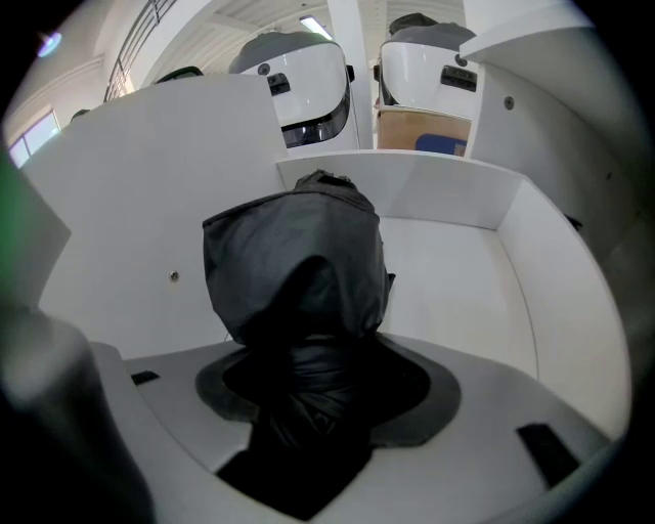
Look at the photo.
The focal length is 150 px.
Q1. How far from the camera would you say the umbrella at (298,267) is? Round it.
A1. It's 7 cm away.

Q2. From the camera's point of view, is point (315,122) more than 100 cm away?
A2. no

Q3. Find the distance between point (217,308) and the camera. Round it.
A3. Maybe 7 cm.

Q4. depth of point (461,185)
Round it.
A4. I'd estimate 13 cm.

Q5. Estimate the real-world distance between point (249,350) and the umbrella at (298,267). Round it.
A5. It comes to 6 cm.

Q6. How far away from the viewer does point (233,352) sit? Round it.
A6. The camera is 7 cm from point (233,352).

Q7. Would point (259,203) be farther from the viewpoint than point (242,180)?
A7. no

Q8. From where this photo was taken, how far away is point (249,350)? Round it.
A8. Approximately 7 cm.

